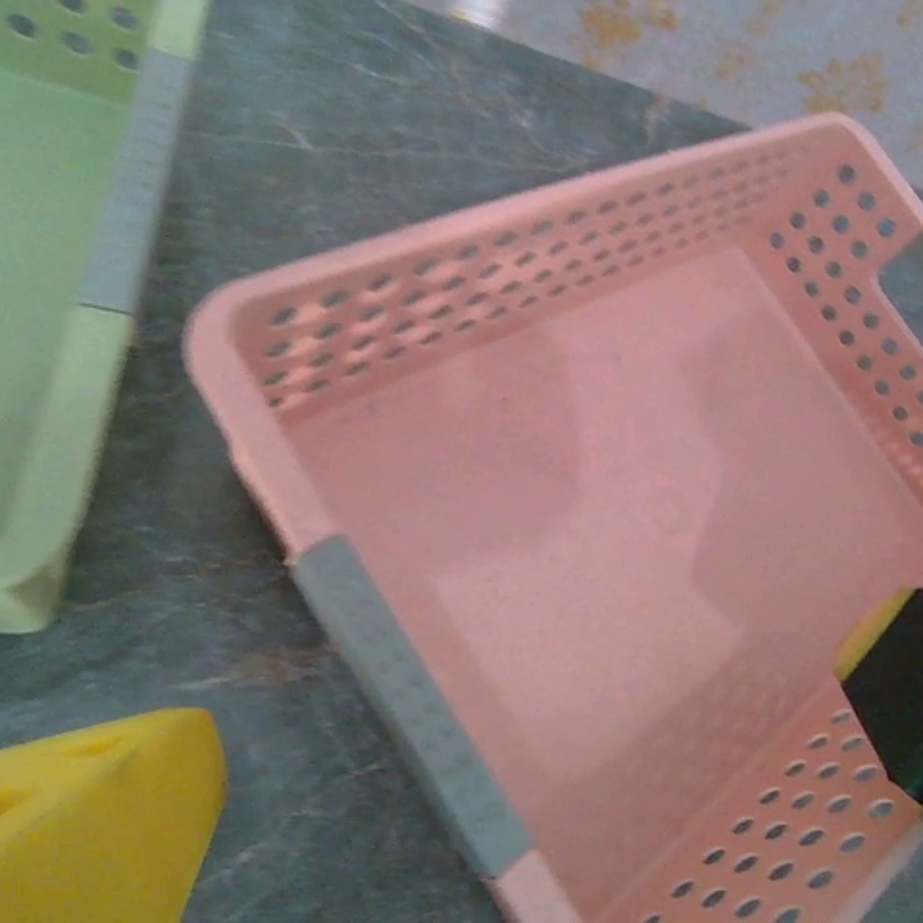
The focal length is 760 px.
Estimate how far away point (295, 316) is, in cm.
19.9
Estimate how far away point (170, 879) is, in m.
0.085
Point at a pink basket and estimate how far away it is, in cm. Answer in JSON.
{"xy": [622, 424], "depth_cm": 31.2}
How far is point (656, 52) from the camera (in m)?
0.396
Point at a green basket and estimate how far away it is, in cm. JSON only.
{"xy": [79, 81], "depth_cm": 26.2}
